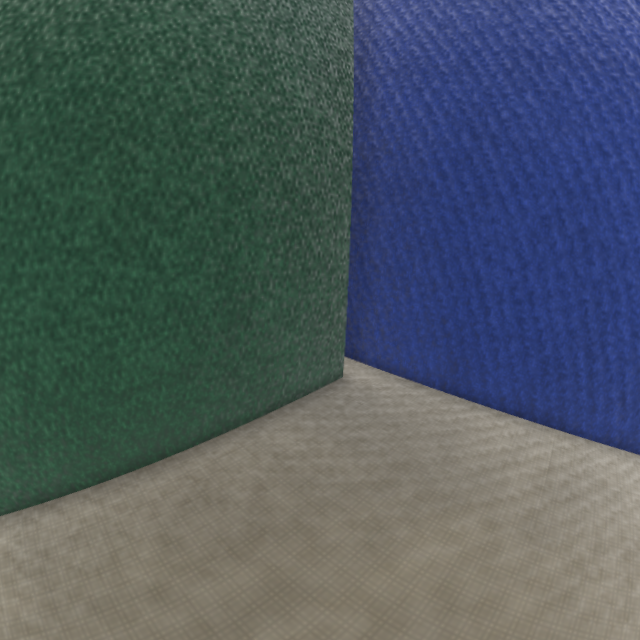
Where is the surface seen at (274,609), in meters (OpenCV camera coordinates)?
(-0.046, 0.294, 0.217)

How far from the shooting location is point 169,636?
163mm

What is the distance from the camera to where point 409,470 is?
0.433m

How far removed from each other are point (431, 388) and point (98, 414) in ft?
2.185

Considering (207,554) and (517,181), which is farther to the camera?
(517,181)

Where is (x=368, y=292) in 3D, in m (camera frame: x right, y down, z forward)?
(0.121, -0.068, 0.767)

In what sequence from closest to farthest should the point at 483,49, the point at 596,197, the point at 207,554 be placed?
the point at 207,554, the point at 596,197, the point at 483,49

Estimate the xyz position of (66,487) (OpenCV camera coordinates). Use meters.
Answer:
(-0.371, 0.245, 0.301)

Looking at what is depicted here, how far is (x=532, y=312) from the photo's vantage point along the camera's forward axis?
1.647 feet

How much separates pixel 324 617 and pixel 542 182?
72.1 centimetres

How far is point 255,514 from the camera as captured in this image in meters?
0.347

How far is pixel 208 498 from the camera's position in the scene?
0.364 m

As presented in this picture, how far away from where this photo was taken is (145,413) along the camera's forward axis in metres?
0.394

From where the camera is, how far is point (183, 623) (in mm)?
182

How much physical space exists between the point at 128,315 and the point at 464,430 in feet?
1.946

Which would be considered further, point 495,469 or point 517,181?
point 517,181

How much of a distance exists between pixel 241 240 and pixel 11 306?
0.343 meters

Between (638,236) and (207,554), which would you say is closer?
(207,554)

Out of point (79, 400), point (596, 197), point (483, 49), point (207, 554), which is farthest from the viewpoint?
point (483, 49)

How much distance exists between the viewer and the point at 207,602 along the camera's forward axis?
0.213 m

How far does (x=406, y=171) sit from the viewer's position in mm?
624

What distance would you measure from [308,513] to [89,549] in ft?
0.973

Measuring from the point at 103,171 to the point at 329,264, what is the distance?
444 mm
